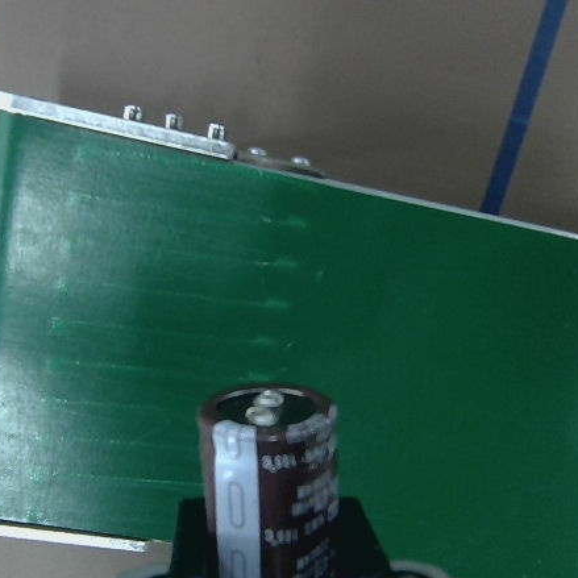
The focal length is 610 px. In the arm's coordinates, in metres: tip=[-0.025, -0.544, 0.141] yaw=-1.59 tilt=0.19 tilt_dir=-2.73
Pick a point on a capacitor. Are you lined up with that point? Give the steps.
Capacitor: pixel (271, 487)
Where the gripper would land: (266, 536)
Gap right in the picture ≈ -0.003 m
Gap up in the picture ≈ 0.029 m
Picture right, in the arm's axes = (cos(yaw), sin(yaw)) = (cos(-1.59), sin(-1.59)) = (-0.019, -1.000)
Picture up, in the arm's axes = (-sin(yaw), cos(yaw)) = (1.000, -0.019)
Move = gap right · picture right + gap up · picture up = -0.003 · (-0.019, -1.000) + 0.029 · (1.000, -0.019) = (0.029, 0.002) m
New position = tip + move = (-0.025, -0.544) + (0.029, 0.002) = (0.004, -0.542) m
Length of the move = √(0.029² + 0.002²) = 0.029 m
Lined up (within 0.02 m)? 0.029 ≥ 0.02, so no
